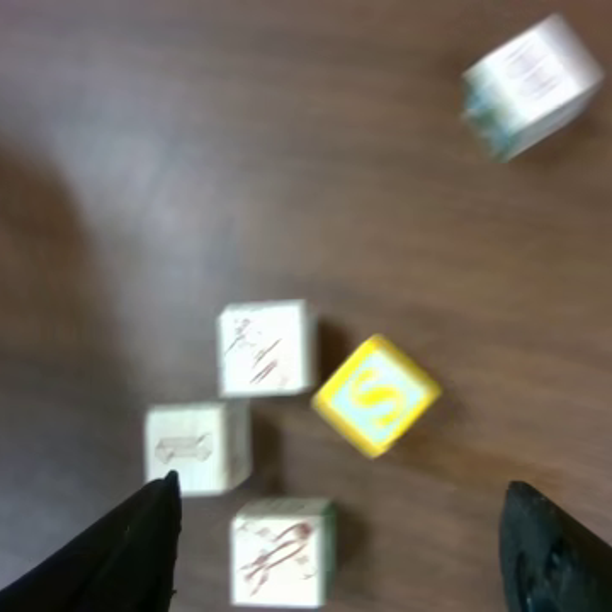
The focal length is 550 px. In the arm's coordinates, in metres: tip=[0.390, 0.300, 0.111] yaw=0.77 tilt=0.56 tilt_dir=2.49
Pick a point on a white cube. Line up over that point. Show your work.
White cube: at (196, 432)
Spot straight below the gripper: (366, 444)
Gap right in the picture ≈ -0.059 m
Gap up in the picture ≈ 0.003 m
Picture right, in the arm's axes = (cos(yaw), sin(yaw)) = (cos(0.77), sin(0.77)) = (0.718, 0.696)
Picture up, in the arm's axes = (-sin(yaw), cos(yaw)) = (-0.696, 0.718)
Move = gap right × picture right + gap up × picture up = -0.059 × (0.718, 0.696) + 0.003 × (-0.696, 0.718) = (-0.044, -0.039) m
Target = tip + move = (0.390, 0.300) + (-0.044, -0.039) = (0.346, 0.261) m
Distance to move = √((-0.044)² + (-0.039)²) = 0.059 m
Lined up before moving (within 0.02 m)? 0.059 ≥ 0.02, so no
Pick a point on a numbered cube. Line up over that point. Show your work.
Numbered cube: at (376, 393)
Spot straight below the gripper: (366, 444)
Gap right in the picture ≈ 0.003 m
Gap up in the picture ≈ 0.016 m
Picture right, in the arm's axes = (cos(yaw), sin(yaw)) = (cos(0.77), sin(0.77)) = (0.718, 0.696)
Picture up, in the arm's axes = (-sin(yaw), cos(yaw)) = (-0.696, 0.718)
Move = gap right × picture right + gap up × picture up = 0.003 × (0.718, 0.696) + 0.016 × (-0.696, 0.718) = (-0.009, 0.014) m
Target = tip + move = (0.390, 0.300) + (-0.009, 0.014) = (0.381, 0.314) m
Distance to move = √((-0.009)² + 0.014²) = 0.017 m
Lined up before moving (within 0.02 m)? 0.017 < 0.02, so yes
